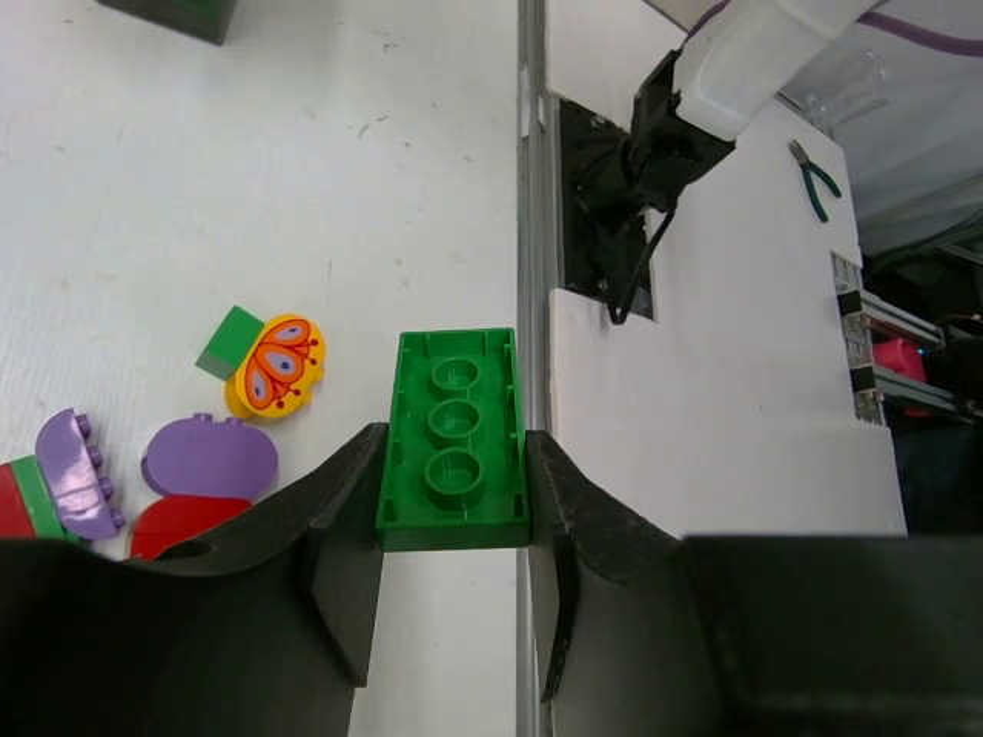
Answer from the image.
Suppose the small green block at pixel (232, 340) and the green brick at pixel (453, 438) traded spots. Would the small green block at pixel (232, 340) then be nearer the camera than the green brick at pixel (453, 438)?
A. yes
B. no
A
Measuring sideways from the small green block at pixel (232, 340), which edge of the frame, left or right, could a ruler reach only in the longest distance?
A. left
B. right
B
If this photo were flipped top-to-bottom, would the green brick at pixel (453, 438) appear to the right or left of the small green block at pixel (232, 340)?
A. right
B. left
A
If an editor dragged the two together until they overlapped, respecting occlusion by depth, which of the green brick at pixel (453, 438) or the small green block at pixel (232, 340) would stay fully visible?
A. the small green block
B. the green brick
B
